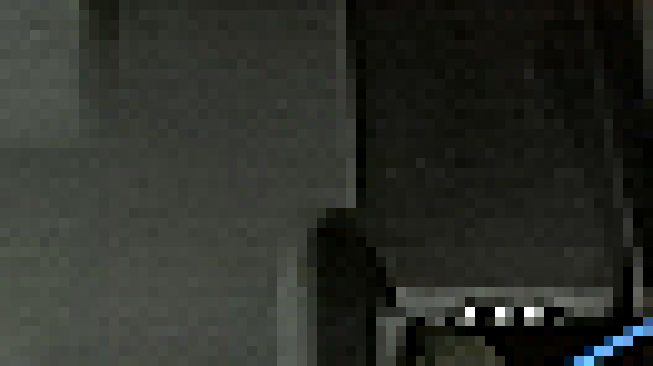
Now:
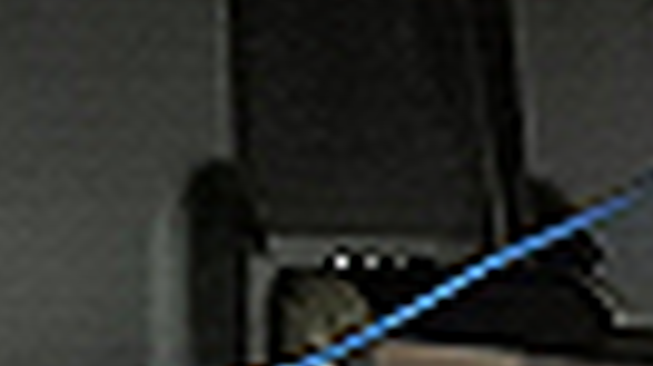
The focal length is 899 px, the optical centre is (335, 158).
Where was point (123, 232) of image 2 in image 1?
[250, 287]
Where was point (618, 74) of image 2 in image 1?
out of view
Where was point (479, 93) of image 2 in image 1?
[611, 132]
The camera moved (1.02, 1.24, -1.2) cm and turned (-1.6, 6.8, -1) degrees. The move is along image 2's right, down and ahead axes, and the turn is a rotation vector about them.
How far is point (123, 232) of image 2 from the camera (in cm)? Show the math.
In image 1: (250, 287)
Lens distortion: small
Without the rotation = (250, 287) rotated by (1.6, -6.8, 1) degrees = (139, 261)
Disparity in y = 261 - 232 = 29 px
Pixels from centre = 261 - 158 = 103 px
Depth = (focal length * move down - pixels from centre * move ahead) / disparity = (899 * 1.24 - 103 * (-1.2)) / 29 = (1114.76 - (-123.6)) / 29 = 1238.36 / 29 = 42.7 cm
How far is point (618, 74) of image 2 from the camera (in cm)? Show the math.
In image 1: out of view, so can't triangulate
Depth by eye ~ 60.5 cm
